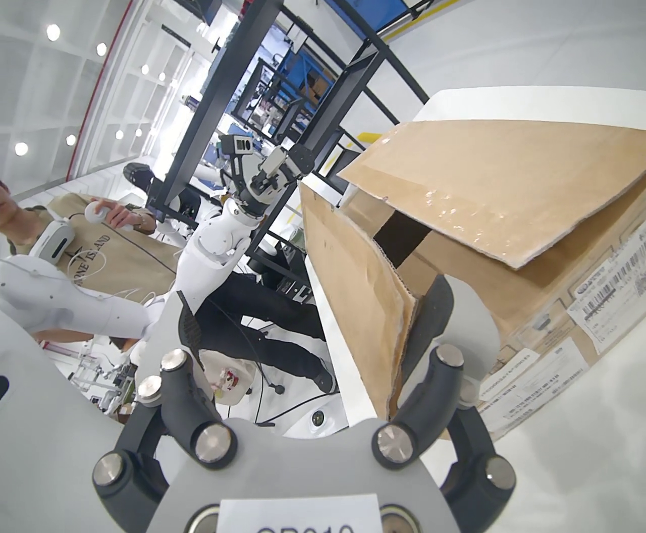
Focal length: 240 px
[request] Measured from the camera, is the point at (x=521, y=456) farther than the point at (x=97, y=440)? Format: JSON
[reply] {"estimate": false}
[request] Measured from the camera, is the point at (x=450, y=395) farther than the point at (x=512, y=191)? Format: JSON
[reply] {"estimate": false}
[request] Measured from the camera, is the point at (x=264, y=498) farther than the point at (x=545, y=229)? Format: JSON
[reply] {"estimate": false}
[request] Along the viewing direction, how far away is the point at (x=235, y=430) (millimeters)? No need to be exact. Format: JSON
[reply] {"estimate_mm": 59}
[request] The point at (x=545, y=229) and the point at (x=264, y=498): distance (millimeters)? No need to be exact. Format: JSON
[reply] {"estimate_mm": 159}
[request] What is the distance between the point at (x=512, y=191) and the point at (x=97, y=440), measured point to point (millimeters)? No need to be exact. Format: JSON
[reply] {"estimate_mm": 574}
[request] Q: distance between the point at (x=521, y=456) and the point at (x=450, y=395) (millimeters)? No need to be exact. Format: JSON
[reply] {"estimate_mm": 256}
